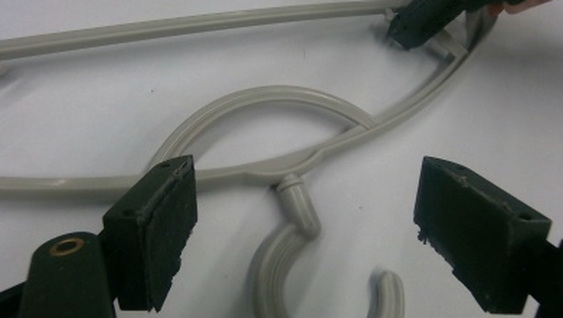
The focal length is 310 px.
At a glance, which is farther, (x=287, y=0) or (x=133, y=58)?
(x=287, y=0)

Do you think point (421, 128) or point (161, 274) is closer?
point (161, 274)

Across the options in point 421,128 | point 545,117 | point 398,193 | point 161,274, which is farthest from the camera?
point 545,117

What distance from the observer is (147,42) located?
0.188 m

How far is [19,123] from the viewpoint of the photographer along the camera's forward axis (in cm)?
14.9

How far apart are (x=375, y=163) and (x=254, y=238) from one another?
80 mm

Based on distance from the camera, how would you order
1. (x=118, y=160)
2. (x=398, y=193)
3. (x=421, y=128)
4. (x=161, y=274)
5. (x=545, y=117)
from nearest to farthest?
(x=161, y=274) < (x=118, y=160) < (x=398, y=193) < (x=421, y=128) < (x=545, y=117)

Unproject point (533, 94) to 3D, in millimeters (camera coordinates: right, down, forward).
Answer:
(187, -48, 231)

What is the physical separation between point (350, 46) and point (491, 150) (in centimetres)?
11.4

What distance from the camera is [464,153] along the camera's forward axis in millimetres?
191

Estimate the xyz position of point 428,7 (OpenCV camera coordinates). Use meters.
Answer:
(0.093, -0.096, 0.197)

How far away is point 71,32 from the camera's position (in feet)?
0.591

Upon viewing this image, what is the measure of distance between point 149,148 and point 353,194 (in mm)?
106

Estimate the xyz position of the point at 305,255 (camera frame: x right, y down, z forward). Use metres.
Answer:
(0.011, 0.044, 0.143)

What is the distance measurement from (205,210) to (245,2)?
6.27 inches

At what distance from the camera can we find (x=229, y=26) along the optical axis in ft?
0.683

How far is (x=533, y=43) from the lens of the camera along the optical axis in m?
0.263

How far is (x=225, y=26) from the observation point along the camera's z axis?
20.7 centimetres

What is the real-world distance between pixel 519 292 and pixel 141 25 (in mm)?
218

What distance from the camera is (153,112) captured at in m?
0.165

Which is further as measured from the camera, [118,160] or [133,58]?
[133,58]

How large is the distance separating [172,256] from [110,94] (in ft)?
0.404

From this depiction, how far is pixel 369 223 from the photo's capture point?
0.157 m
